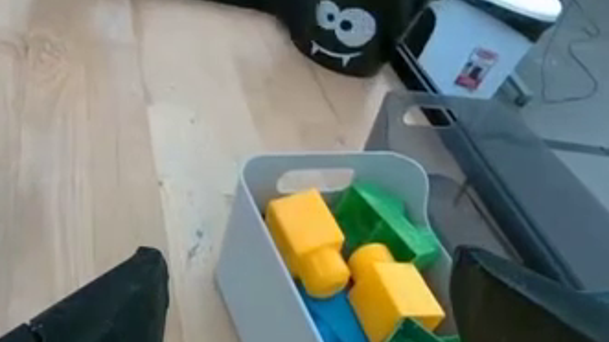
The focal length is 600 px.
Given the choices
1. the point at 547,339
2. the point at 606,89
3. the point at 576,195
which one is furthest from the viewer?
the point at 606,89

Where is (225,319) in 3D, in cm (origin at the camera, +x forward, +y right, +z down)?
(35.1, -4.8, 8.8)

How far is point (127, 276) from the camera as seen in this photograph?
0.292 feet

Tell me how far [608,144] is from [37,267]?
10.187ft

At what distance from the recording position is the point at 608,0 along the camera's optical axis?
522.2 cm

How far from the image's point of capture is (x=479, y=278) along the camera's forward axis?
9.6 cm

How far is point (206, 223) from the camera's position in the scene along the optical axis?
0.403 m

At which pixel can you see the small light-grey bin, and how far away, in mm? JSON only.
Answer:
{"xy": [286, 285], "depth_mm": 288}

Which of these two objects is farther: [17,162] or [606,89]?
[606,89]

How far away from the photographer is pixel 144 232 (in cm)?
37.6

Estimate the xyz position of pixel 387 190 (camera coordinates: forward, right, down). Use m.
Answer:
(0.395, 0.053, 0.013)

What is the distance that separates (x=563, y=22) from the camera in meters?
4.281

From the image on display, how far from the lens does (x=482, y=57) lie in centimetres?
216.0

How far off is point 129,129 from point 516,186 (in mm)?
323

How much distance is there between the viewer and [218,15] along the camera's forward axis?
640mm

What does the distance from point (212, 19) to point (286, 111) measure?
15.6 cm

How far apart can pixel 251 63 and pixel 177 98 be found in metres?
0.113

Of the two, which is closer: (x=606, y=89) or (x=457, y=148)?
(x=457, y=148)
